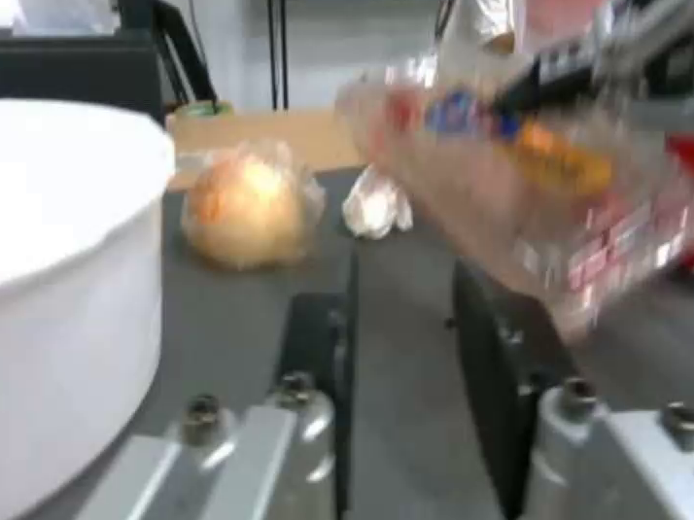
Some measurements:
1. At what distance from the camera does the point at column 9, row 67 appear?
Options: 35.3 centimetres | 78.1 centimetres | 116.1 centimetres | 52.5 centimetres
52.5 centimetres
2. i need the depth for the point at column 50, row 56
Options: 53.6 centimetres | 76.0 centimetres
53.6 centimetres
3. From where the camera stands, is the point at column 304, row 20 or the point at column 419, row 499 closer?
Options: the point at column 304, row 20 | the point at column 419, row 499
the point at column 419, row 499
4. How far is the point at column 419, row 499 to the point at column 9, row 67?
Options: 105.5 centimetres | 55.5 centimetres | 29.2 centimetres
55.5 centimetres
